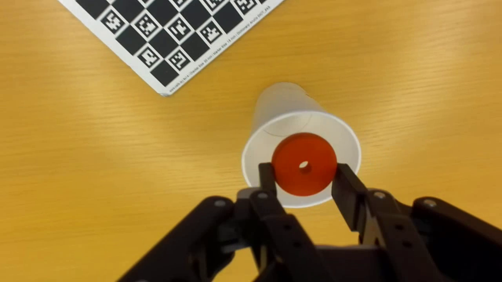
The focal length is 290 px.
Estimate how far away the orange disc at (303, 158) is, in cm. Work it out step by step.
Physical span ~ 3.7 cm
Edges: (297, 133), (312, 194)
Apparent span = sqrt((312 - 297)**2 + (194 - 133)**2) = 63 px
Depth = focal length * physical span / apparent span = 290 * 3.7 / 63 = 17.0 cm
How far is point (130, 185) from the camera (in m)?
0.353
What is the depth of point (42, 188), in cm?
34.9
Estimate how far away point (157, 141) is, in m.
0.324
